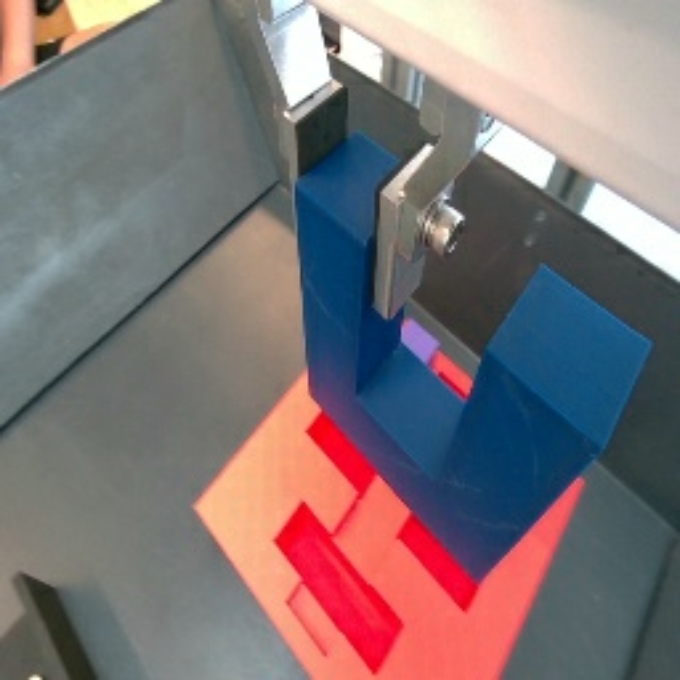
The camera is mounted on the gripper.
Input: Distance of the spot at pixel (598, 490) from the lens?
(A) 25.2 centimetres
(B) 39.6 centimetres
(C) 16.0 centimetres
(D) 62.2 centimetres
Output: (B) 39.6 centimetres
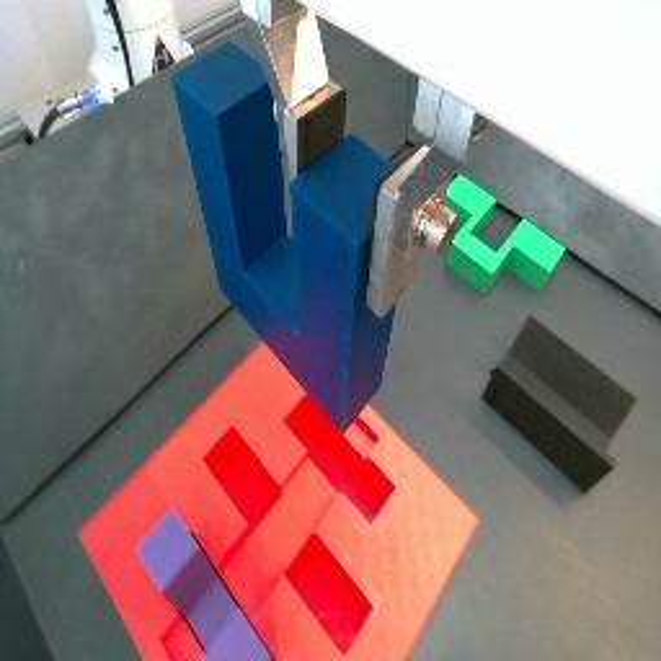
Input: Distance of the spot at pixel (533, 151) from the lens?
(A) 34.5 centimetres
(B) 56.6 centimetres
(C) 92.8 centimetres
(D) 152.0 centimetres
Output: (B) 56.6 centimetres
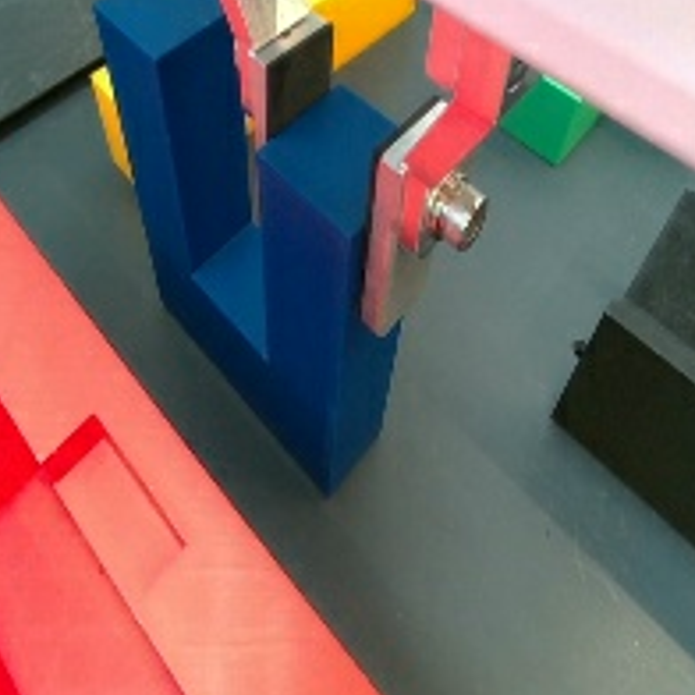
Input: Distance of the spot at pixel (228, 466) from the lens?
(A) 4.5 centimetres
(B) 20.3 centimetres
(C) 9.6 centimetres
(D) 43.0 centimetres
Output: (B) 20.3 centimetres
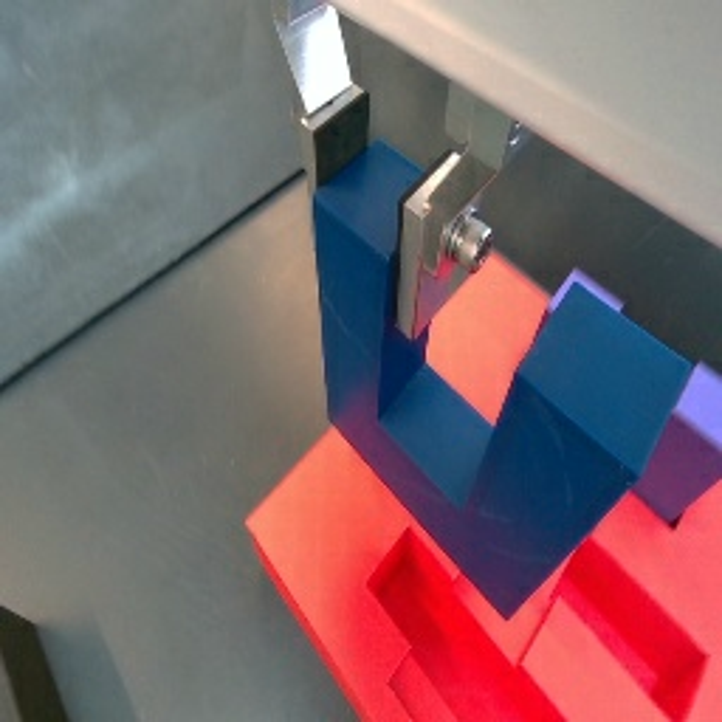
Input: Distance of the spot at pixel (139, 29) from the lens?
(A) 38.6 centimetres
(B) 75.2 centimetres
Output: (A) 38.6 centimetres
